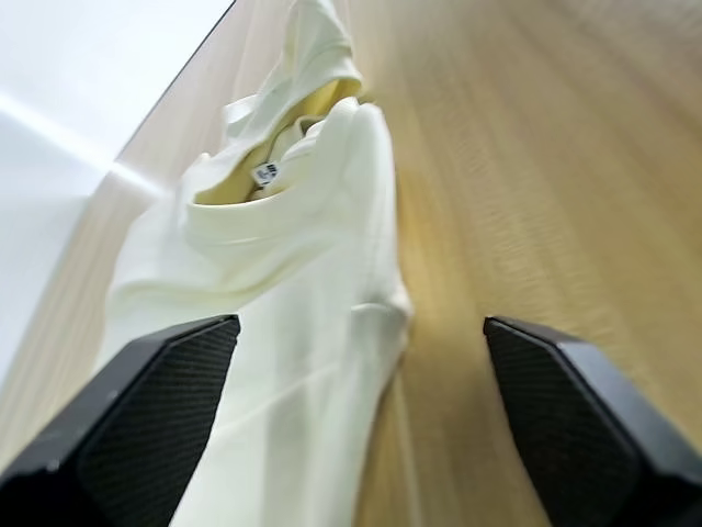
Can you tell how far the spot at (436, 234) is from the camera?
0.137 m
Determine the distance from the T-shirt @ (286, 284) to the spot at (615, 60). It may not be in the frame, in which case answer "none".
0.162 m
